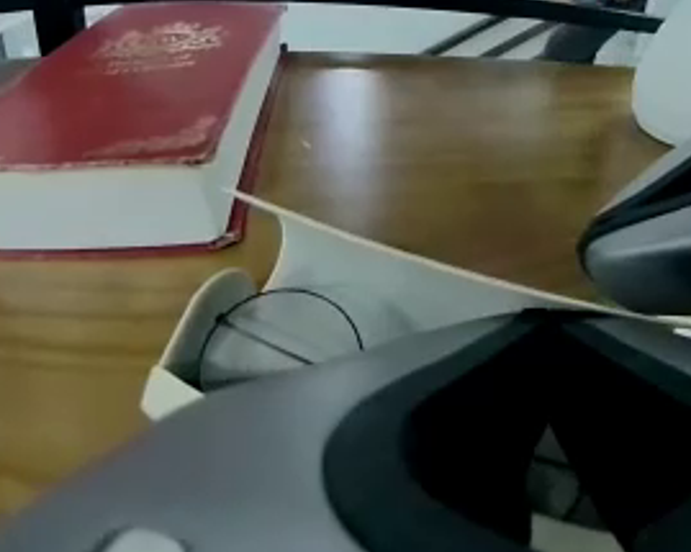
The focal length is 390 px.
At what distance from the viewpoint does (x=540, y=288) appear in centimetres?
16.3

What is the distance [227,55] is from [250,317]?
0.17 metres

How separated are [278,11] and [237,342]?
291mm

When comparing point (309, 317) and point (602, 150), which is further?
point (602, 150)

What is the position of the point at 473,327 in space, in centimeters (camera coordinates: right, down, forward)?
(3.3, 1.5, 10.5)

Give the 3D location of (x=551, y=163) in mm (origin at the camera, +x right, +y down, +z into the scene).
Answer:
(131, -70, 225)

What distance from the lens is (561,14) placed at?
15.19 inches

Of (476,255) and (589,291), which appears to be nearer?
(589,291)

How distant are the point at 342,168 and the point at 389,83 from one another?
13.1 cm

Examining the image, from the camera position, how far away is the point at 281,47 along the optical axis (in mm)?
357

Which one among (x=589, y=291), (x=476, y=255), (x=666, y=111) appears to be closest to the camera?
(x=589, y=291)

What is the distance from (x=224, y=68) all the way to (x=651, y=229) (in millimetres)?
237

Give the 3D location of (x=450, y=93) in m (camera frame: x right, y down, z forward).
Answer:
(0.080, -0.151, 0.299)

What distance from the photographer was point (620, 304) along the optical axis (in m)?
0.09

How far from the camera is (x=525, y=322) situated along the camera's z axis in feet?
0.34

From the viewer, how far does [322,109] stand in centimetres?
28.6

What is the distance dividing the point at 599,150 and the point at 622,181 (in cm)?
4.0

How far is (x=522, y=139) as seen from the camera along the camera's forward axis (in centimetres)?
24.5

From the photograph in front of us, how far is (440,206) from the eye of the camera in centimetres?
20.6

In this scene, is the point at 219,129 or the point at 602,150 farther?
the point at 602,150

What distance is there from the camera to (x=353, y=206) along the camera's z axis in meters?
0.21

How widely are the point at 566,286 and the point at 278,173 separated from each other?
169mm

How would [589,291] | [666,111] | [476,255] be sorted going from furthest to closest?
[666,111]
[476,255]
[589,291]
